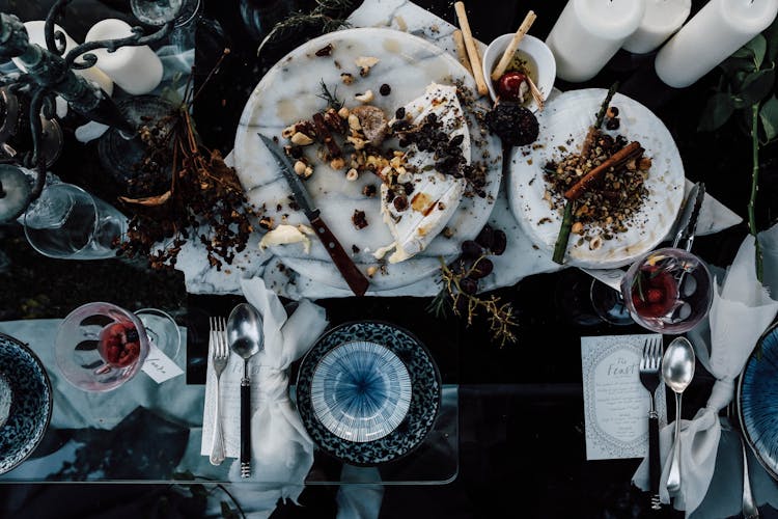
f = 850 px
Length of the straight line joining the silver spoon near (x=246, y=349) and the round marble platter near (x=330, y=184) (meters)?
Roughly 0.225 meters in a straight line.
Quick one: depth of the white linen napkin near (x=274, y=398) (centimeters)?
102.9 centimeters.
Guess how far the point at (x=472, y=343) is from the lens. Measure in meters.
The depth is 1.101 meters.
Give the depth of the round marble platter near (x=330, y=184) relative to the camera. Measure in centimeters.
102.5 centimeters, roughly.
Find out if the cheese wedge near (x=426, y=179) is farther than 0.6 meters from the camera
yes
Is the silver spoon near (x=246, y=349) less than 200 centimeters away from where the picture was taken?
yes
